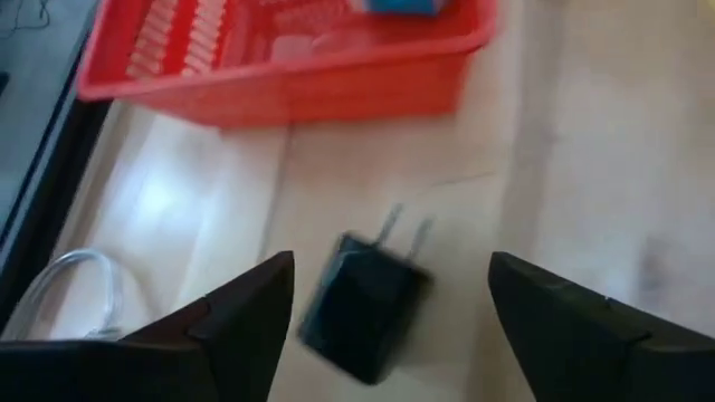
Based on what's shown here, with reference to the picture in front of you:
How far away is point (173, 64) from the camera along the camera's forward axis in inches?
6.80

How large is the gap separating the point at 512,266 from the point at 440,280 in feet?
0.153

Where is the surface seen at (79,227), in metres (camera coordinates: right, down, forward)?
(-0.160, 0.013, 0.204)

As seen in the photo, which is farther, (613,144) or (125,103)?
(125,103)

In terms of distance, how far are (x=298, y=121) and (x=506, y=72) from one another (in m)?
0.093

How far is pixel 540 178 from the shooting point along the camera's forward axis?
0.135 metres

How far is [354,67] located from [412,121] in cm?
4.9

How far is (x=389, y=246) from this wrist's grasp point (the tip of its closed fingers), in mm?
37

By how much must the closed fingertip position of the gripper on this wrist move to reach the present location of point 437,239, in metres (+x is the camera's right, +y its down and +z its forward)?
(0.020, -0.005, 0.033)

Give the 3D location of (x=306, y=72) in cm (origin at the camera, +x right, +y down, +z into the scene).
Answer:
(-1.8, -4.4, 11.9)

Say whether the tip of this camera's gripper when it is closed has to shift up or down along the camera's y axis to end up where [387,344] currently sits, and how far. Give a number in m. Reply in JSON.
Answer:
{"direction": "down", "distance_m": 0.025}

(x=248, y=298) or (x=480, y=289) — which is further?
(x=480, y=289)

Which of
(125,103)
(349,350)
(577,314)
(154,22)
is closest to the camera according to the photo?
(577,314)

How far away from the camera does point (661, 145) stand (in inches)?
4.93

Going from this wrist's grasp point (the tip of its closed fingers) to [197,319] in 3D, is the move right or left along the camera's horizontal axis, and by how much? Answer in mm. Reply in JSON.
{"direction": "left", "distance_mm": 39}

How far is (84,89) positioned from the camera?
0.451 ft

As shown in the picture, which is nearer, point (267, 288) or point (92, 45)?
point (267, 288)

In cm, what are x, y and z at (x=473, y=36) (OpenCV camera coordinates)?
(3.2, -4.8, 10.2)

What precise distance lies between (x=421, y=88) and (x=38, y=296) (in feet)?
0.747

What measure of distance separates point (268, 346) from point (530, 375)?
6.3 cm

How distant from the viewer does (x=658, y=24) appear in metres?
0.136

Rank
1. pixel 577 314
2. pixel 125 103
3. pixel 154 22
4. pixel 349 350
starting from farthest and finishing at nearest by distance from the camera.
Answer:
1. pixel 125 103
2. pixel 154 22
3. pixel 349 350
4. pixel 577 314

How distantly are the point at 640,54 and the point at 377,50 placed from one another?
0.105 m

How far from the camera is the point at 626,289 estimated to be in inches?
4.64

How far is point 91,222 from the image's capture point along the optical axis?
202 millimetres

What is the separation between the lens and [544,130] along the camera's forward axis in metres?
0.139

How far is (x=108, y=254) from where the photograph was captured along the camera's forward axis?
0.192m
